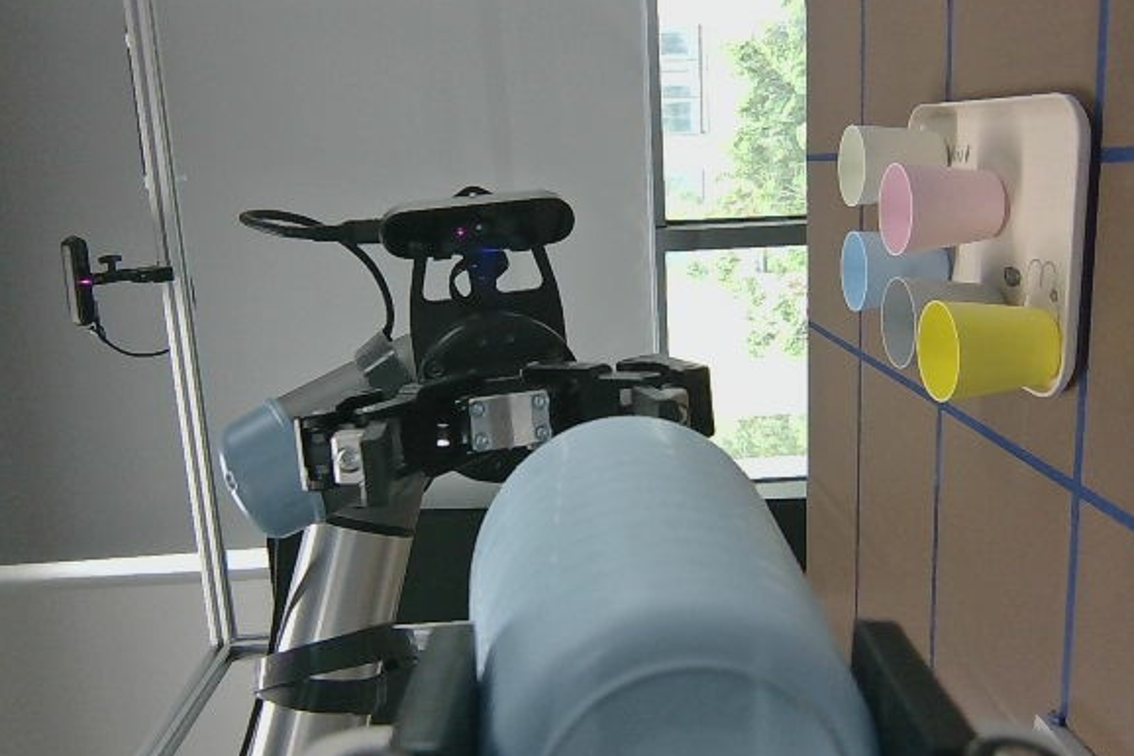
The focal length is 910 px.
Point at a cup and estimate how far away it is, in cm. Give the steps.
Pixel: (981, 348)
Endpoints: (989, 305), (989, 393)
Size in the image = 393 - 305 = 88 px
Physical size ≈ 6.5 cm
Distance from the camera = focal length × physical size / size in the image = 910 × 6.5 / 88 = 67.2 cm
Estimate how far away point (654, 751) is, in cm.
11.5
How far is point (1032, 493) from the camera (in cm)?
72.3
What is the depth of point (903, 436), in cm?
100.2
